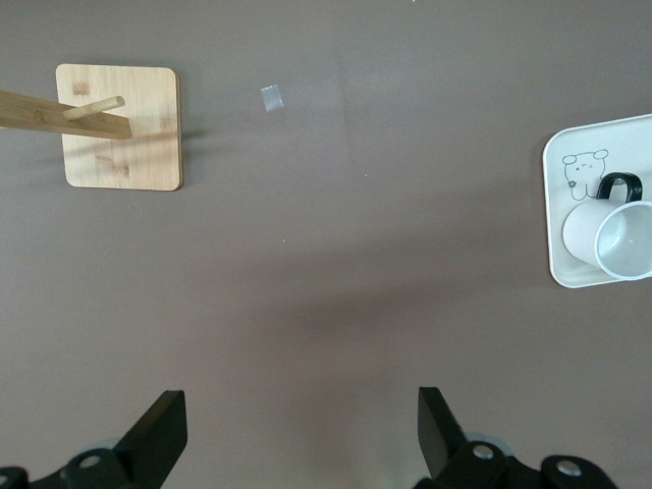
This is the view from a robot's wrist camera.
find the forward offset of the small pale scrap from the fingertips along the approach axis
A rough figure will do.

38 centimetres

How far laterally do the gripper fingers have to travel to be aligned with the small pale scrap? A rough figure will do.

left by 7 centimetres

